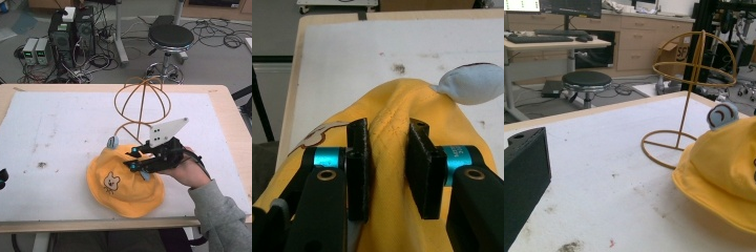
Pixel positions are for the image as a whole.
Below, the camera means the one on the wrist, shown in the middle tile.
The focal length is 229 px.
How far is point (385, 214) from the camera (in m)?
0.08
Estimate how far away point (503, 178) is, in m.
0.26
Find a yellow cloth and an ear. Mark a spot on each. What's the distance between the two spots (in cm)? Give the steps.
Yellow cloth: pixel (392, 136), depth ≈ 9.0 cm
Ear: pixel (473, 83), depth ≈ 8.7 cm
Offset in the image plane ≈ 3.7 cm
Depth offset = 9.0 - 8.7 = 0.3 cm
Total distance = sqrt(offset in the image plane^2 + depth offset^2) = sqrt(3.7^2 + 0.3^2) = 3.7 cm
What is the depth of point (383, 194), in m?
0.08
